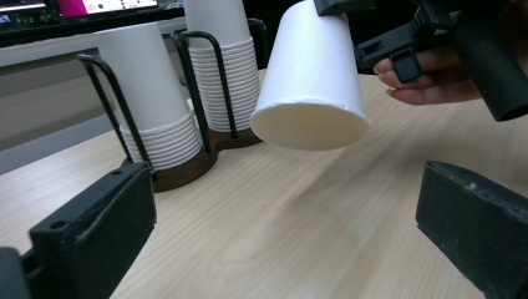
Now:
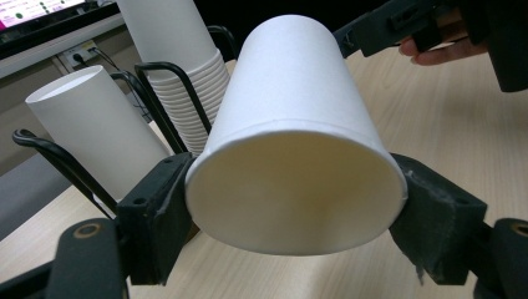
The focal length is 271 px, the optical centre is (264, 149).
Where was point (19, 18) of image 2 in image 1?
[100, 8]
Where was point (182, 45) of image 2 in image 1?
[222, 23]
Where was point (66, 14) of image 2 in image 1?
[138, 10]
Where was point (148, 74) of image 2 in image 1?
[189, 41]
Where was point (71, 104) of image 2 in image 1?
[126, 40]
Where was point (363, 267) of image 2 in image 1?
[325, 225]
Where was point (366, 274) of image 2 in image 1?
[327, 230]
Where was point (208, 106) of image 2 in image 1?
[232, 80]
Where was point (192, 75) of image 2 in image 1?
[224, 49]
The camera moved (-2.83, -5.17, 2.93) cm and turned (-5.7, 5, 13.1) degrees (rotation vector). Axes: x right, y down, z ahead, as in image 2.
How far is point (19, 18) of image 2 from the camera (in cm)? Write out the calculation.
Same point in image 1: (100, 8)
Lens distortion: small
Corrected for the turn = (100, 8) rotated by (5.7, -5, -13.1) degrees = (20, 11)
Disparity in y = 11 - 18 = -7 px, too small to triangulate
Depth by eye ≈ 126.2 cm
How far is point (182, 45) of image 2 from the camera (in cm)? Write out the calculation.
Same point in image 1: (222, 23)
Lens distortion: small
Corrected for the turn = (222, 23) rotated by (5.7, -5, -13.1) degrees = (162, 2)
Disparity in y = 2 - 45 = -43 px
Pixels from centre = 2 - 149 = -147 px
Depth = (focal length × move down - pixels from centre × move ahead) / disparity = (271 × (-5.17) - (-147) × 2.93) / (-43) = (-1401.07 - (-430.71)) / (-43) = -970.36 / (-43) = 22.6 cm
